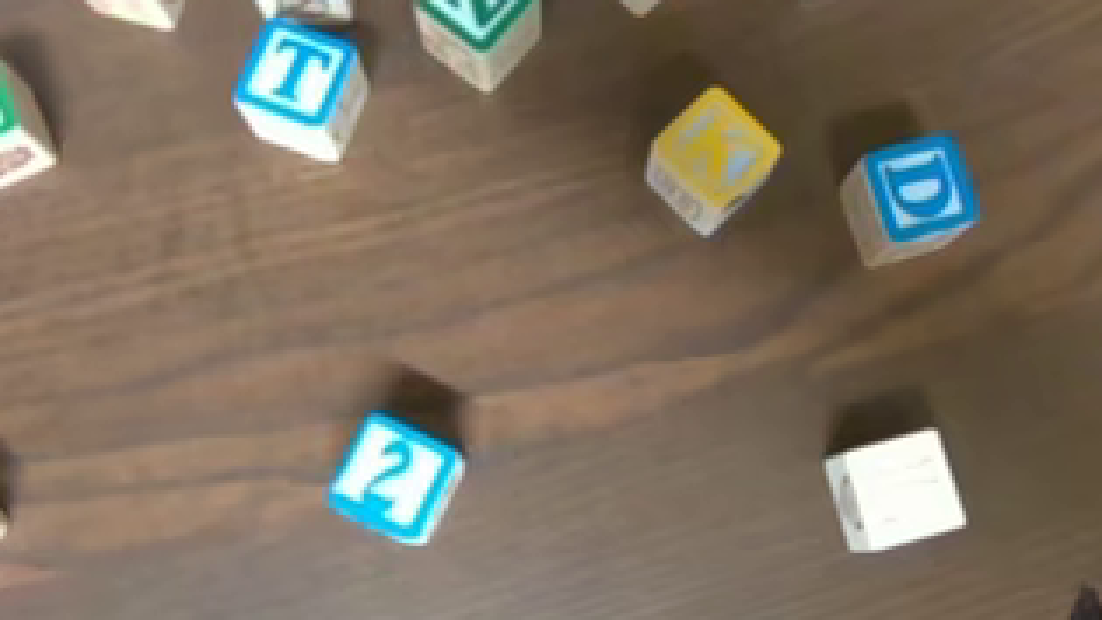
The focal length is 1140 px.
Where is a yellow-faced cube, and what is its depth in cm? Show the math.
Position in the image: (711, 159)
Endpoints: (667, 202), (751, 118)
Size in pixels = √((751 − 667)² + (202 − 118)²) = 119 px
True size ≈ 3.7 cm
Distance from the camera = focal length × true size / size in pixels = 1140 × 3.7 / 119 = 35.4 cm
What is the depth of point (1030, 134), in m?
0.391
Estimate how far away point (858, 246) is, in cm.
37.9
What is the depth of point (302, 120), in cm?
34.7
